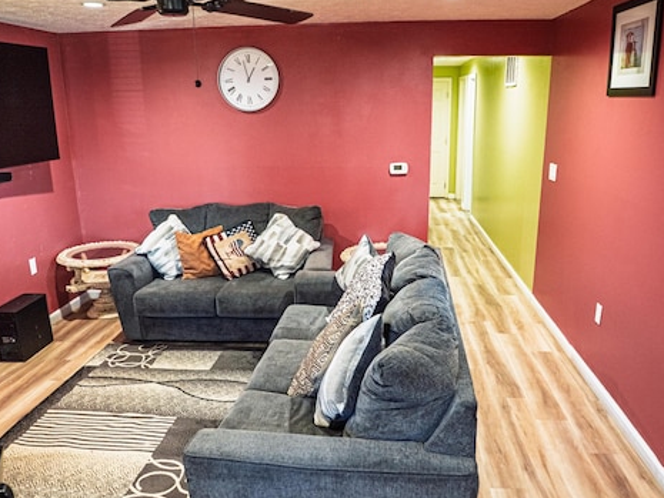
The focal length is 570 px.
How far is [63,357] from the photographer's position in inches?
156

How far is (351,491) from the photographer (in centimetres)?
184

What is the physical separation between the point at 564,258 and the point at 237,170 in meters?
2.67

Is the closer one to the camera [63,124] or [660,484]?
[660,484]

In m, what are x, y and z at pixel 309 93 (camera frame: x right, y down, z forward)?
(-0.19, -1.27, 4.63)

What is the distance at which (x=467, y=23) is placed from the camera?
174 inches

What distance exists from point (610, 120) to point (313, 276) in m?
2.06

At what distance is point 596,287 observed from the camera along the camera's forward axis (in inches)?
135

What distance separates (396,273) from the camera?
2836 mm

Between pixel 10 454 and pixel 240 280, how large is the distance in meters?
1.78

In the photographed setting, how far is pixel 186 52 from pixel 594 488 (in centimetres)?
411

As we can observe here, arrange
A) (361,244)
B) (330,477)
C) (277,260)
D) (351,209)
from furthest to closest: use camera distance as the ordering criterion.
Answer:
(351,209) → (277,260) → (361,244) → (330,477)

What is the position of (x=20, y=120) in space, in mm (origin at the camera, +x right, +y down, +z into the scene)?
(-2173, -896, 3968)

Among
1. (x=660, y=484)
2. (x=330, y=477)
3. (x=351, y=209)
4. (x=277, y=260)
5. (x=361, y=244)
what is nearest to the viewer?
(x=330, y=477)

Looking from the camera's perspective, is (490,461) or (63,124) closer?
(490,461)

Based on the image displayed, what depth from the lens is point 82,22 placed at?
4.04 m

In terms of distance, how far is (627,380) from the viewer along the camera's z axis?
9.75 ft

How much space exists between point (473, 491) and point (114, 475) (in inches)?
67.6

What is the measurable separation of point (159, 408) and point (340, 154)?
99.1 inches

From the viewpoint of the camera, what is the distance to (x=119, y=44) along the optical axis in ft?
15.1

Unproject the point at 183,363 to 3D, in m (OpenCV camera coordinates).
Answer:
(-1.00, 0.77, 3.79)

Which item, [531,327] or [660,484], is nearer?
[660,484]

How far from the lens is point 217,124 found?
4.73 meters
